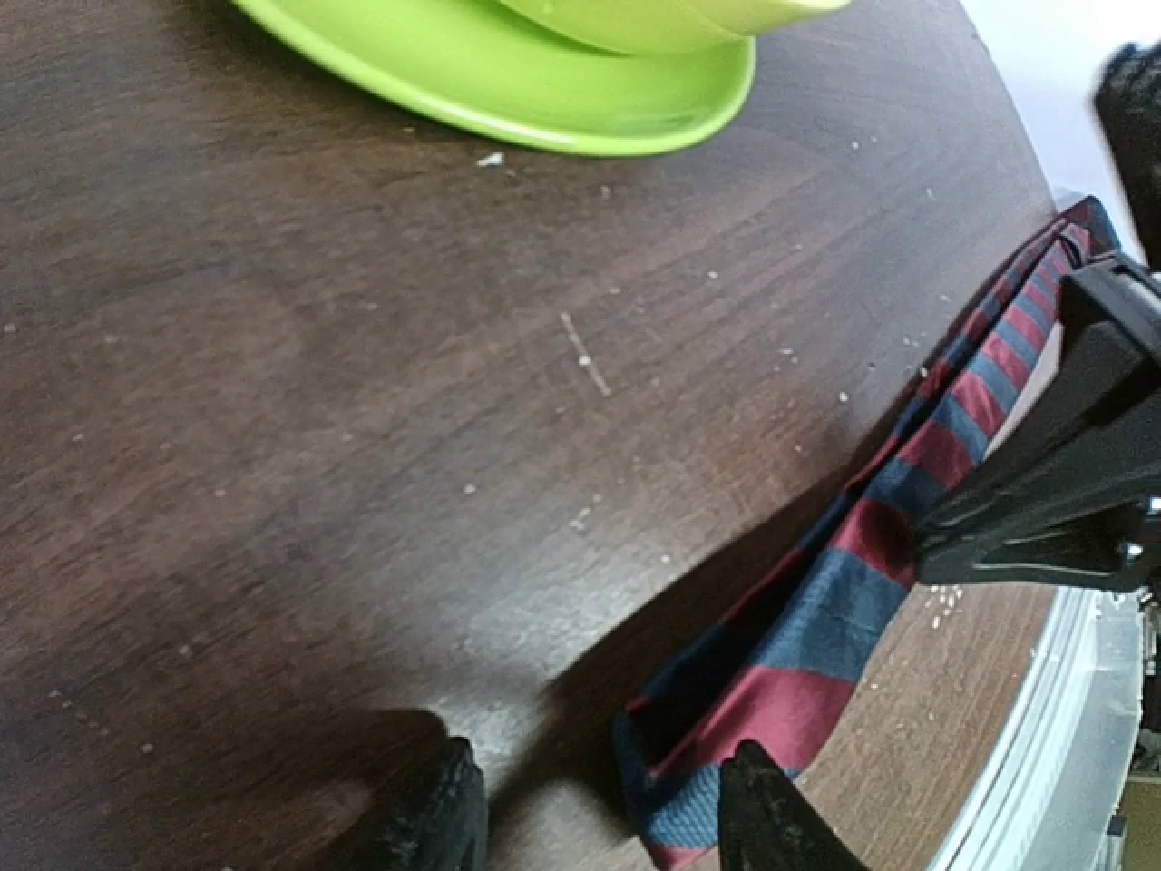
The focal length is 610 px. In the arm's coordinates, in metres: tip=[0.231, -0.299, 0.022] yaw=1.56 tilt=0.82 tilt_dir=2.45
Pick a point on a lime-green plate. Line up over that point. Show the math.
Lime-green plate: at (468, 64)
Where the gripper would land: (556, 747)
Gap right in the image ~ -0.030 m
Gap up in the image ~ 0.130 m
Image right, in the arm's axes = (cos(yaw), sin(yaw)) = (cos(1.56), sin(1.56)) = (0.011, 1.000)
Image up, in the arm's axes = (-sin(yaw), cos(yaw)) = (-1.000, 0.011)
Move = gap right * image right + gap up * image up = -0.030 * (0.011, 1.000) + 0.130 * (-1.000, 0.011) = (-0.130, -0.029) m
New position = tip + move = (0.231, -0.299) + (-0.130, -0.029) = (0.101, -0.328) m
Distance to move = sqrt((-0.130)**2 + (-0.029)**2) = 0.133 m
Lined up before the move (within 0.02 m)? 0.133 >= 0.02, so no
